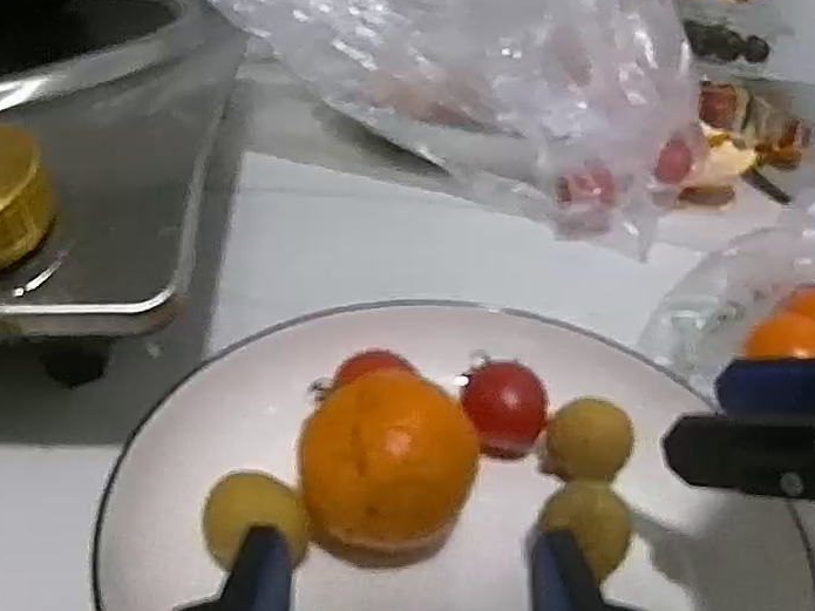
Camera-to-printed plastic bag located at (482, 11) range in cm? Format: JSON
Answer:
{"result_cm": 31.8}
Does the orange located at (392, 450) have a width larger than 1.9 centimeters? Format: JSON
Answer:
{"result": true}
